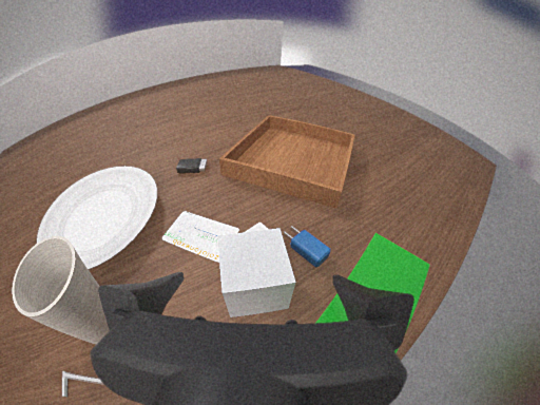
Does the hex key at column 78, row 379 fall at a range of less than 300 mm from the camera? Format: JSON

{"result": true}

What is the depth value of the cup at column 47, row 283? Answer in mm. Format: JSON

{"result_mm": 143}

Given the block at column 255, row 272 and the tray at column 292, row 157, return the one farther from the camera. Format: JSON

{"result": "tray"}

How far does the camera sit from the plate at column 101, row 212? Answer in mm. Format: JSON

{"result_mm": 294}

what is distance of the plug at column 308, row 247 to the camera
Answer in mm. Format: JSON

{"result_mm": 253}

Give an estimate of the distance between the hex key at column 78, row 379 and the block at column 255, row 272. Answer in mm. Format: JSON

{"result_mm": 217}

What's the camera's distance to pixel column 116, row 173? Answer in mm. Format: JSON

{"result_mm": 346}

